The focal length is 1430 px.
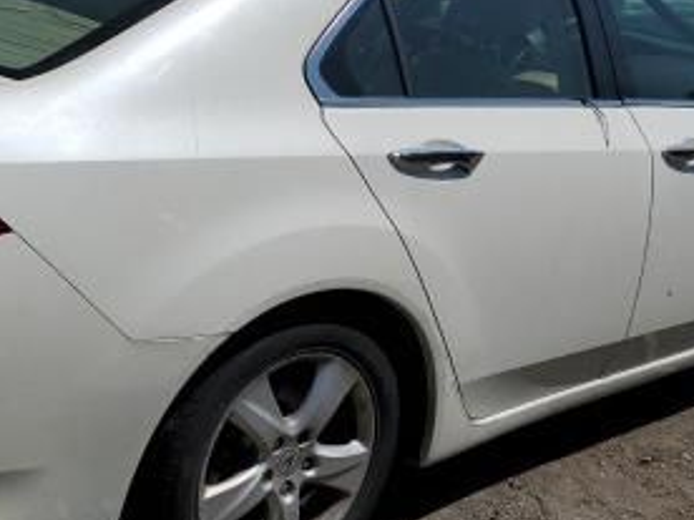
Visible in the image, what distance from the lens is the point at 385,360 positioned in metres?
3.25

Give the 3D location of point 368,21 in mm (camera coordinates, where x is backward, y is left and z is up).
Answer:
(-3199, -47, 537)

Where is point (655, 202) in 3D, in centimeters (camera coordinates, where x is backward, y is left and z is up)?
(-380, -80, 15)

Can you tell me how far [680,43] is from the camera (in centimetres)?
417

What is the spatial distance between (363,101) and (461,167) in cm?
29

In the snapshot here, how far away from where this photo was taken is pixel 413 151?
3167 mm

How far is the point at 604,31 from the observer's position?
12.4 ft

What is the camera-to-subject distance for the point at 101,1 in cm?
303

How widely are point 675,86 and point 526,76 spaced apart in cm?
60

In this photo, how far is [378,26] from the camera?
3219 mm

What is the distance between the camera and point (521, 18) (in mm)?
3632

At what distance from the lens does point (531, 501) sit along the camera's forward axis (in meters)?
3.97

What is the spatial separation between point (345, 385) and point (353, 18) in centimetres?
82

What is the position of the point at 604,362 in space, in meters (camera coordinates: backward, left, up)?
(-3.90, -0.69, -0.28)

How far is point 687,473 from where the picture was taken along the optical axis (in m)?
4.27

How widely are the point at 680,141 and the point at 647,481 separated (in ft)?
3.29

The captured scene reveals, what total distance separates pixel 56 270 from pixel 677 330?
2.13 m
